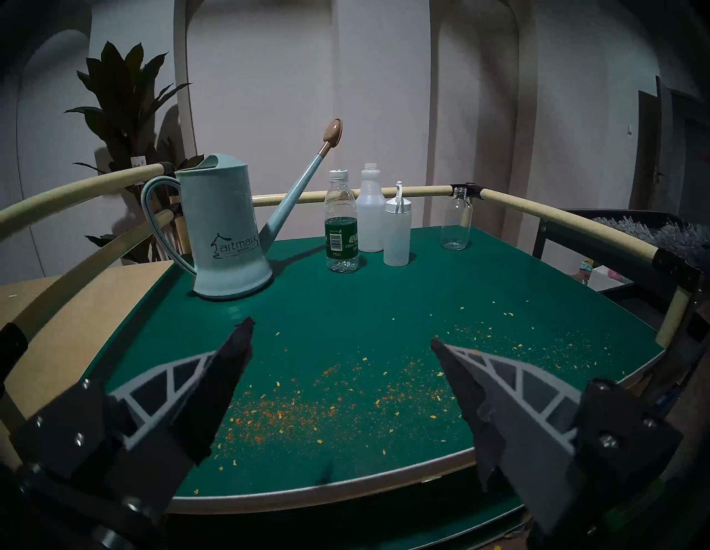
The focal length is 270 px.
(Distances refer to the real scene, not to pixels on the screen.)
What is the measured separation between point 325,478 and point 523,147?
2.26 meters

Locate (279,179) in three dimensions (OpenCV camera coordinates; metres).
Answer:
(-0.416, -0.559, 1.575)

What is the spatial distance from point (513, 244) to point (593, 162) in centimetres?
100.1

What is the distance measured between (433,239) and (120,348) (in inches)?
26.12

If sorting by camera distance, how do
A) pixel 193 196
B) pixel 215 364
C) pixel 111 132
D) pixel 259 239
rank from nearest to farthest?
pixel 215 364 < pixel 193 196 < pixel 259 239 < pixel 111 132

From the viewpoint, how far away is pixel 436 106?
1615 millimetres

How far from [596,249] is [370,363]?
462 mm

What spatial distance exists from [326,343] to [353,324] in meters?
0.05

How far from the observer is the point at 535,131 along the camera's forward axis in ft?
5.29

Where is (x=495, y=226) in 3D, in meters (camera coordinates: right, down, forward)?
(1.165, -0.372, 2.077)

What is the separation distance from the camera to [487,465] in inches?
2.88

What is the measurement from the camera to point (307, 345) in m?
0.33

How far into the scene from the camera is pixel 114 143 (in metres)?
0.95

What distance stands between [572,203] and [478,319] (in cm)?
232.0

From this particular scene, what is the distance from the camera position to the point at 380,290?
0.46 m

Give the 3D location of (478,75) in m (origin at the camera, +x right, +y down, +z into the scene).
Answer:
(0.856, -1.318, 1.582)

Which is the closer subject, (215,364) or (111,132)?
(215,364)

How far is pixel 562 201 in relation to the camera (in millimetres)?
1887

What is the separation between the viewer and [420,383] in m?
0.27

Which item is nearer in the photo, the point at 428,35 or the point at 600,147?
the point at 428,35

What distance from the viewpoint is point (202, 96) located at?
1.30 m

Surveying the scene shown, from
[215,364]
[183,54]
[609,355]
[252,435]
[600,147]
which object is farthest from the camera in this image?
[600,147]

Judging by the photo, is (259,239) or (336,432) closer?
(336,432)
